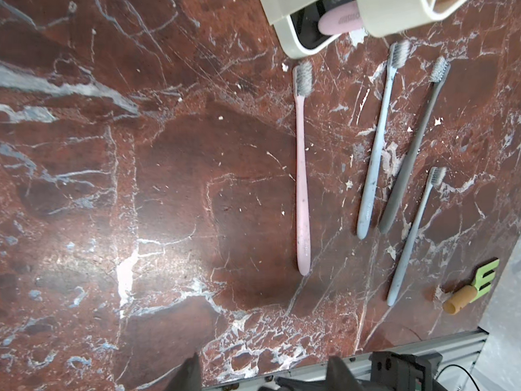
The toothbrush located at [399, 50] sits 0.246m from the camera.
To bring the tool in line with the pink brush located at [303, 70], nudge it right.
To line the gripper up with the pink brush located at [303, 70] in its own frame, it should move 0.031m to the right and 0.089m up.
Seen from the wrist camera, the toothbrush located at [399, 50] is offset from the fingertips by 0.125m to the right.
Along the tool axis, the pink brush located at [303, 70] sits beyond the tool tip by 0.169m.
